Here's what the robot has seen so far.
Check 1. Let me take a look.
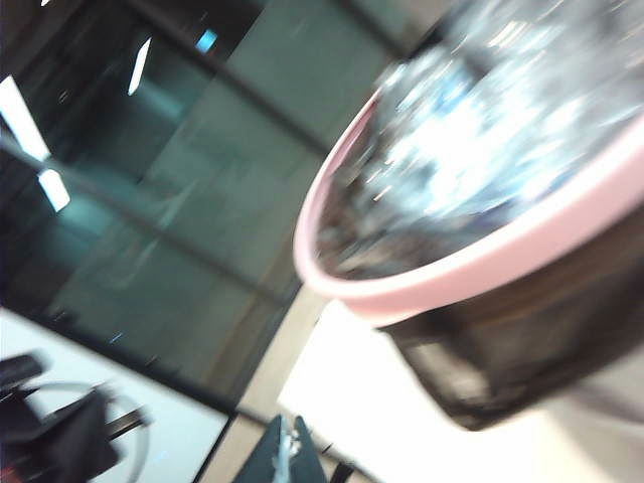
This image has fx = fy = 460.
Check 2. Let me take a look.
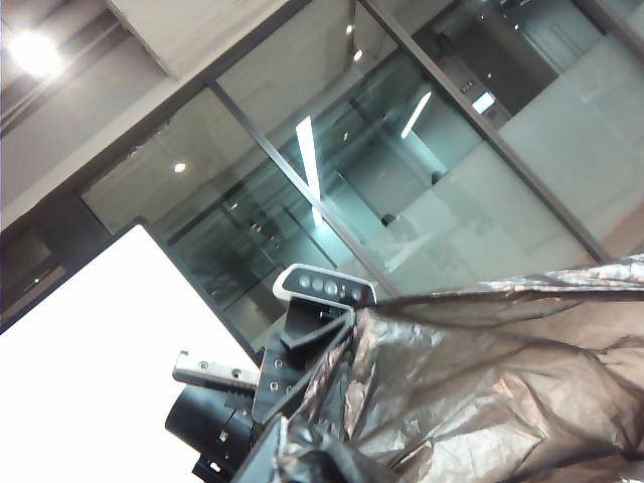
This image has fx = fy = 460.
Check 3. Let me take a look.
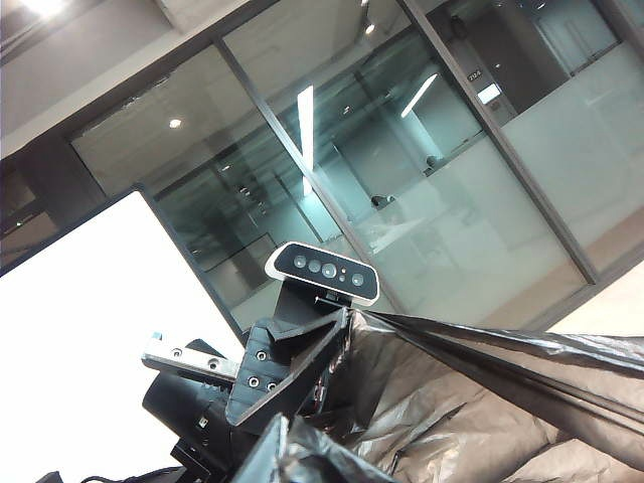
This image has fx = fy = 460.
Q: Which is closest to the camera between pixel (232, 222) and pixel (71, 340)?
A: pixel (71, 340)
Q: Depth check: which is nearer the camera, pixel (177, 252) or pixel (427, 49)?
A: pixel (177, 252)
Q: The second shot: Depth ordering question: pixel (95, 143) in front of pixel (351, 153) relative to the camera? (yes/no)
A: yes
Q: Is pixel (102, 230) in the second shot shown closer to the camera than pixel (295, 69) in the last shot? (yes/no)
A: yes
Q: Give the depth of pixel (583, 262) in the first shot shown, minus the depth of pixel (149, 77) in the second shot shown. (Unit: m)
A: -2.63 m
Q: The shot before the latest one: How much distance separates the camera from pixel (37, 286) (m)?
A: 2.84 m
